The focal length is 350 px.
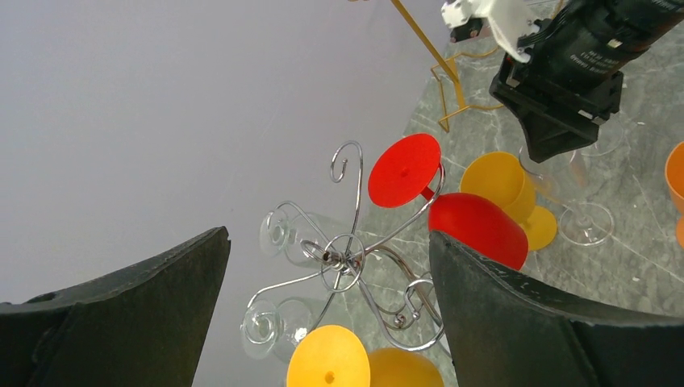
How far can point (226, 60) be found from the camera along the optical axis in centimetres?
55.0

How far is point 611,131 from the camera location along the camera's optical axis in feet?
1.704

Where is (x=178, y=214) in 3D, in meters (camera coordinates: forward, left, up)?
(0.558, 0.261, -0.031)

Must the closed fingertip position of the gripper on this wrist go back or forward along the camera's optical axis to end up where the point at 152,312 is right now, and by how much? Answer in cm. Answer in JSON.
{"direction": "back", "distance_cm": 5.9}

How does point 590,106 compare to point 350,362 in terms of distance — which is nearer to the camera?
point 350,362

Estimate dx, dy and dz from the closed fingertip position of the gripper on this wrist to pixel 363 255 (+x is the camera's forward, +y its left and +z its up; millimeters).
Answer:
(171, -27, -38)

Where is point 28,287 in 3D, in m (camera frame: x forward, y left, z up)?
(0.460, 0.418, -0.123)

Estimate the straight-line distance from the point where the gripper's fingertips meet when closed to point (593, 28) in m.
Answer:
0.241

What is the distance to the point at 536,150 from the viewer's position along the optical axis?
34.0 cm

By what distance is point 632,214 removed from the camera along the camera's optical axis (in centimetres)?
46.0

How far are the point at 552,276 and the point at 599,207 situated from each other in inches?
4.64

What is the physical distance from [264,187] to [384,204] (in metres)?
0.382

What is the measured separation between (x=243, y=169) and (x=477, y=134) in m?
0.447

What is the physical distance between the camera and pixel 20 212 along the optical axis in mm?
440

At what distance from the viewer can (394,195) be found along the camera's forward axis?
29.6 cm

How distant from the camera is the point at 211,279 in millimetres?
131

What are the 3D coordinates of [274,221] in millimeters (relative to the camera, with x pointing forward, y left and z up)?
(404, 77, -30)

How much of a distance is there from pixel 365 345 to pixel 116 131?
0.542 metres

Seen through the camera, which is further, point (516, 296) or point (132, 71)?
point (132, 71)

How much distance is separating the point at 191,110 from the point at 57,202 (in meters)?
0.219

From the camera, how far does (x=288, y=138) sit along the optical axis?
645mm

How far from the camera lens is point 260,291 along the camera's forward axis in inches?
25.61

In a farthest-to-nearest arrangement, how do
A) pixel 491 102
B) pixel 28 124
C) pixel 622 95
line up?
pixel 491 102 → pixel 622 95 → pixel 28 124

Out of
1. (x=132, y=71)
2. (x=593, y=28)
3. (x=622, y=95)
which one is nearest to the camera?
(x=593, y=28)

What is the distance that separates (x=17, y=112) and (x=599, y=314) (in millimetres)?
581

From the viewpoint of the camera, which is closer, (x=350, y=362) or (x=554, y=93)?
(x=350, y=362)

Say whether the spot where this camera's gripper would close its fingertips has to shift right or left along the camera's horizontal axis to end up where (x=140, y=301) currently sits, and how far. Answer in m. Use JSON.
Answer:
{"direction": "left", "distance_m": 0.043}
